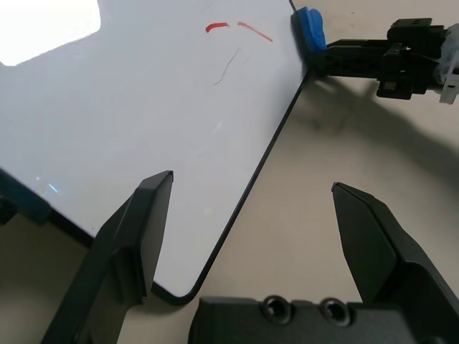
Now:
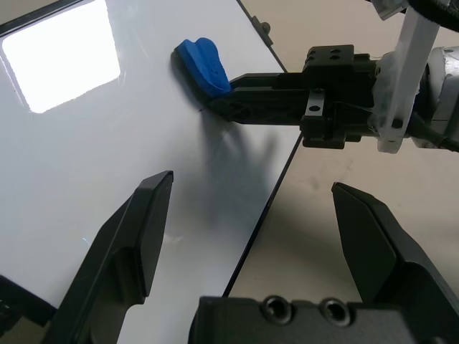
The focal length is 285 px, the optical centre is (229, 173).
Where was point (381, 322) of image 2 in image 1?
on the gripper
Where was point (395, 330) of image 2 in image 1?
on the gripper
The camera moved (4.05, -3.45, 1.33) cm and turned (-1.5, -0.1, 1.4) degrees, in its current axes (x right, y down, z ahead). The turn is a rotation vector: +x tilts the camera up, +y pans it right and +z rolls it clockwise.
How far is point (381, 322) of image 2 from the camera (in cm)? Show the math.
Same point in image 1: it moves with the camera, so can't triangulate
Estimated depth ≈ 5.7 cm
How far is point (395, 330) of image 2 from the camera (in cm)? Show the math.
Same point in image 1: it moves with the camera, so can't triangulate
Estimated depth ≈ 5.5 cm
